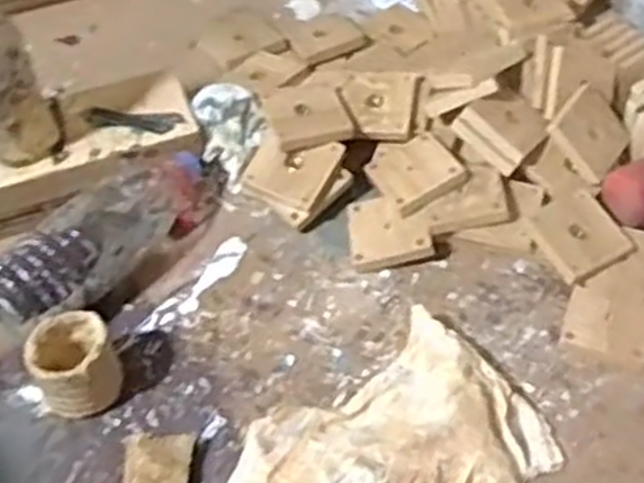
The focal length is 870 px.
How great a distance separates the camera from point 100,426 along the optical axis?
0.80 meters

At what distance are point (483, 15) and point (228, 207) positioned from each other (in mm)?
391

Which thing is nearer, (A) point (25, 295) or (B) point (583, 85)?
(A) point (25, 295)

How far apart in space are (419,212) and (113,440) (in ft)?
1.14

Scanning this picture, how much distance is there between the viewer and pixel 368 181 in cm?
94.2

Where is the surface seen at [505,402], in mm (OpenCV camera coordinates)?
(161, 138, 747)

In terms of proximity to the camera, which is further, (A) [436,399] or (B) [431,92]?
(B) [431,92]

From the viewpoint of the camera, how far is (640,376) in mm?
782

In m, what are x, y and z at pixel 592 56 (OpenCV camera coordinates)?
(0.298, -0.203, 0.908)

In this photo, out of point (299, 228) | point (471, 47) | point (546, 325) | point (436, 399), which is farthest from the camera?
point (471, 47)

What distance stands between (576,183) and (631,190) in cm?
6.1

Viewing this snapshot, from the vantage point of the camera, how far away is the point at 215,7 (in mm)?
1165

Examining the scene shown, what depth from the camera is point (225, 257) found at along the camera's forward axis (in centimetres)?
91.3

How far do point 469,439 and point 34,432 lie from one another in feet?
1.23

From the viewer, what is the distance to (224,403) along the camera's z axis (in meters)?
0.81

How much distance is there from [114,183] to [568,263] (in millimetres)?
450

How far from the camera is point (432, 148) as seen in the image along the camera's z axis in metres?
0.91

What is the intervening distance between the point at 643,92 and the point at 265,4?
52.7cm

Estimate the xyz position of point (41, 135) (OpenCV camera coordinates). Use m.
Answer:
(-0.267, -0.106, 0.890)

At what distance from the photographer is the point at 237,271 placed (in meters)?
0.90

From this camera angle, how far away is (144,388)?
2.707 ft

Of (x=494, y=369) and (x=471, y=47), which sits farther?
(x=471, y=47)

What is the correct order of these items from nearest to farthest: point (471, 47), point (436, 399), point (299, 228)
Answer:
1. point (436, 399)
2. point (299, 228)
3. point (471, 47)
